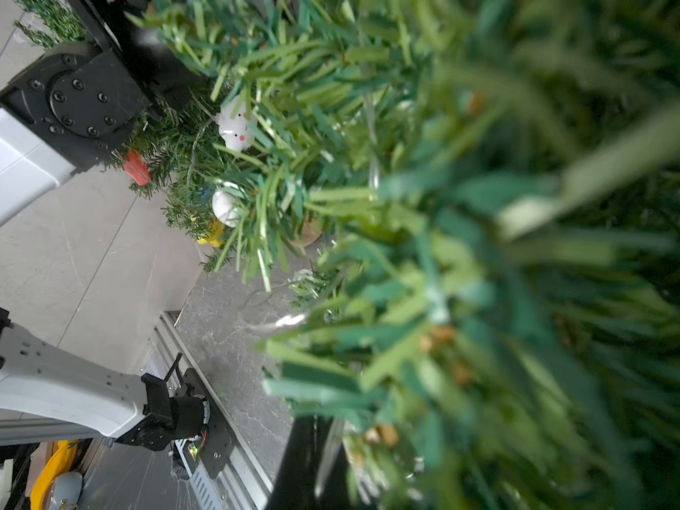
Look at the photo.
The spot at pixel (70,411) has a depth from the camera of 31 centimeters.
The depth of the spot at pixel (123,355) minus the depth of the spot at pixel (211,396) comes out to 16 centimeters.
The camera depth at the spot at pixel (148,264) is 65 centimeters.
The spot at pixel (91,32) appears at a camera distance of 16 centimeters.
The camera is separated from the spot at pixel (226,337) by 55 centimeters.
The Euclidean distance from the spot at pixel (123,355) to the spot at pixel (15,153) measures 68 centimeters.
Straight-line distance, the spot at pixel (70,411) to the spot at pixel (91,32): 37 centimeters.
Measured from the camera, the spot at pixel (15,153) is 16 centimeters away.
